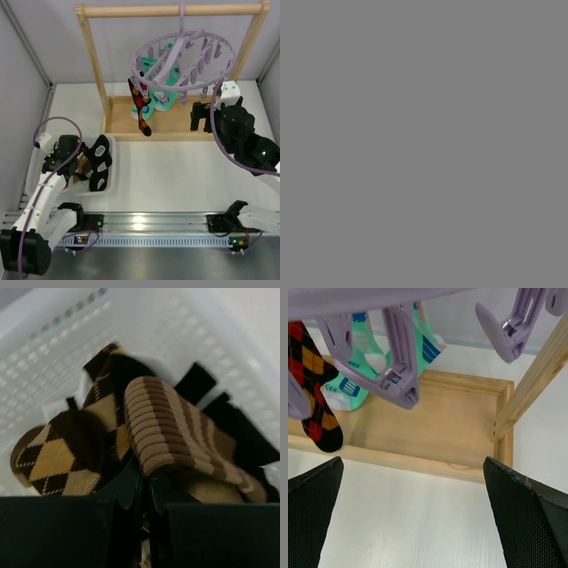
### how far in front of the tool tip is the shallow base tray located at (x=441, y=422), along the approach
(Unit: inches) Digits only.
10.9

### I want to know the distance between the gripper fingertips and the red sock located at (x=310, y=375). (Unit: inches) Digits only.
12.0

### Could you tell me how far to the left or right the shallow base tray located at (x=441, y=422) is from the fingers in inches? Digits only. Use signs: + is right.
+2.3

